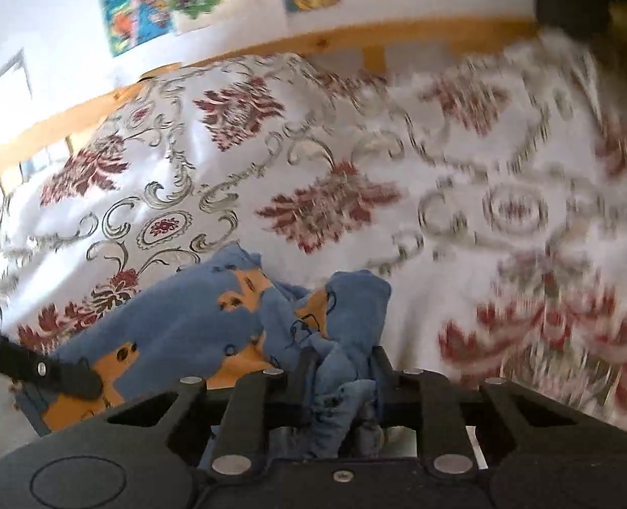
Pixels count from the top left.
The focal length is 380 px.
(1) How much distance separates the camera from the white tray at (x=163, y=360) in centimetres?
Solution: No white tray in this image.
